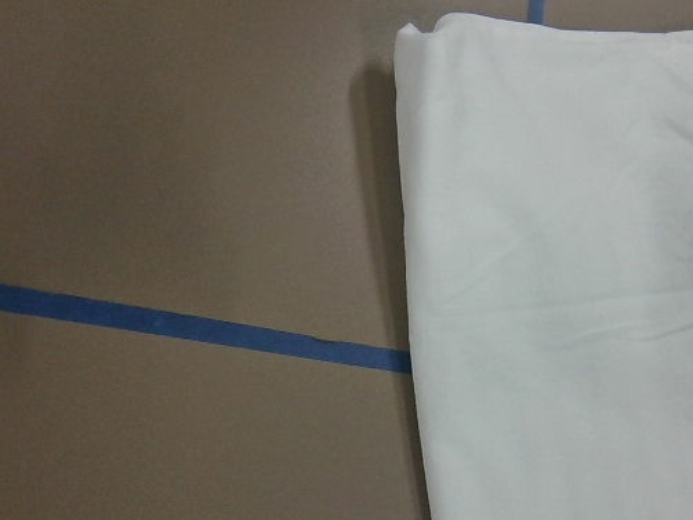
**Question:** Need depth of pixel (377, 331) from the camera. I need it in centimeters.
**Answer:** Approximately 29.0 cm.

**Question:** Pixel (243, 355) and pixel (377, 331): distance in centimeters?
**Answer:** About 6.2 cm, straight-line.

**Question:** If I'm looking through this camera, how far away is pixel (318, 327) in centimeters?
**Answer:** It's roughly 28.1 cm from the lens.

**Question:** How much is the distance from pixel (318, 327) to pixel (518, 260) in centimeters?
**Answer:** My estimate is 10.0 cm.

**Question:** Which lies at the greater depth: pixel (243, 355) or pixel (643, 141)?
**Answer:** pixel (643, 141)

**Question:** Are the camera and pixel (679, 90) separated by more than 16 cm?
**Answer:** Yes

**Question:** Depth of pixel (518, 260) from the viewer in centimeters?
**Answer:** The camera is 30.1 cm from pixel (518, 260).

